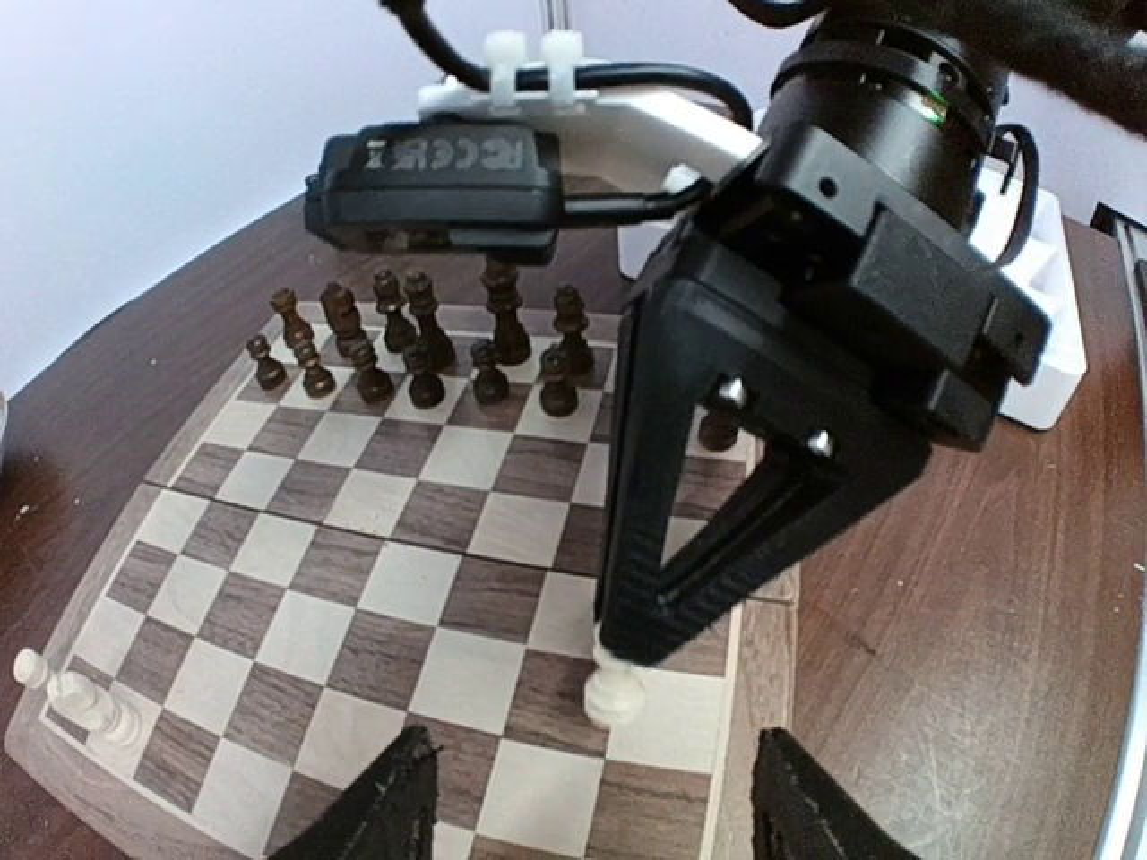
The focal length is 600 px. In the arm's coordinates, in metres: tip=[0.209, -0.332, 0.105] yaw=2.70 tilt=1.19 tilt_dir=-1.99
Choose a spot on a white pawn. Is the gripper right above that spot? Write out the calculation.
White pawn: pixel (615, 690)
Spot straight below the gripper: (608, 820)
Gap right in the image: about 0.002 m
Gap up in the image: about 0.032 m
Image right, in the arm's axes = (cos(yaw), sin(yaw)) = (cos(2.70), sin(2.70)) = (-0.904, 0.427)
Image up, in the arm's axes = (-sin(yaw), cos(yaw)) = (-0.427, -0.904)
Move = gap right * image right + gap up * image up = 0.002 * (-0.904, 0.427) + 0.032 * (-0.427, -0.904) = (-0.015, -0.028) m
Target = tip + move = (0.209, -0.332) + (-0.015, -0.028) = (0.194, -0.360) m
Length of the move = sqrt((-0.015)^2 + (-0.028)^2) = 0.032 m
Lined up (within 0.02 m)? 0.032 >= 0.02, so no
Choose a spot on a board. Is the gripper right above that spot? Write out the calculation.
Board: pixel (336, 572)
Spot straight below the gripper: (608, 820)
Gap right in the image: about -0.097 m
Gap up in the image: about 0.079 m
Image right, in the arm's axes = (cos(yaw), sin(yaw)) = (cos(2.70), sin(2.70)) = (-0.904, 0.427)
Image up, in the arm's axes = (-sin(yaw), cos(yaw)) = (-0.427, -0.904)
Move = gap right * image right + gap up * image up = -0.097 * (-0.904, 0.427) + 0.079 * (-0.427, -0.904) = (0.054, -0.113) m
Target = tip + move = (0.209, -0.332) + (0.054, -0.113) = (0.263, -0.445) m
Length of the move = sqrt(0.054^2 + (-0.113)^2) = 0.125 m
Lined up (within 0.02 m)? 0.125 >= 0.02, so no
